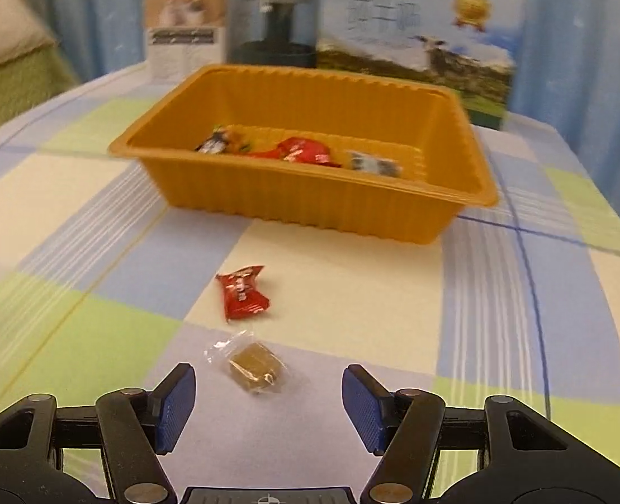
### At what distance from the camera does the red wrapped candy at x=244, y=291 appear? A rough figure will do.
9 inches

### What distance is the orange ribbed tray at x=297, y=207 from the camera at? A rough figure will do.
12 inches

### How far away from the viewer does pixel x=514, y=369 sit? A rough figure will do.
9 inches

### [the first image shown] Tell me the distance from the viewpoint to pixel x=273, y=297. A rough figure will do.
10 inches

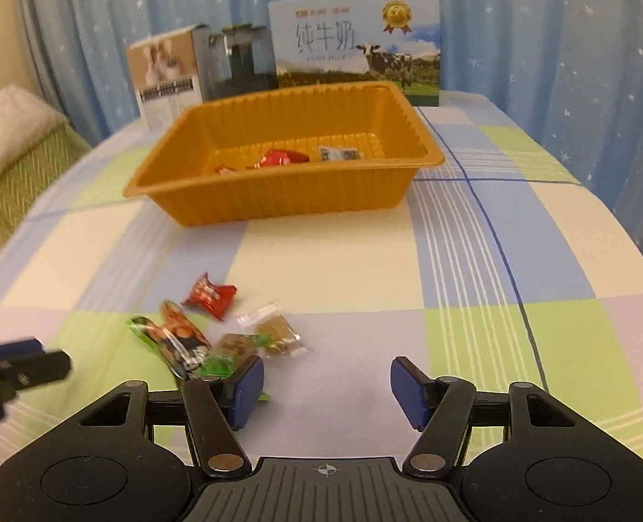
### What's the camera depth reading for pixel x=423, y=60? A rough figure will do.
19 inches

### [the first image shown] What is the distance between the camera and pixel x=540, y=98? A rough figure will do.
26 inches

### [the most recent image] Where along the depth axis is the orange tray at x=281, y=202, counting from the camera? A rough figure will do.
12 inches

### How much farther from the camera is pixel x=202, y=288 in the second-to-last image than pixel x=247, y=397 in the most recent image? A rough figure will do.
6 inches

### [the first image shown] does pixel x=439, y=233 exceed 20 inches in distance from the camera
No

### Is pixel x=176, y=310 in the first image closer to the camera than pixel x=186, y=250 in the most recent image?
Yes

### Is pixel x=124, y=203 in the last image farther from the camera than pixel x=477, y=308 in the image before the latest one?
Yes

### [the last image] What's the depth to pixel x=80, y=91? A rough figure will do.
40 inches

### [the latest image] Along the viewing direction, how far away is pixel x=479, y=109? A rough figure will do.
21 inches

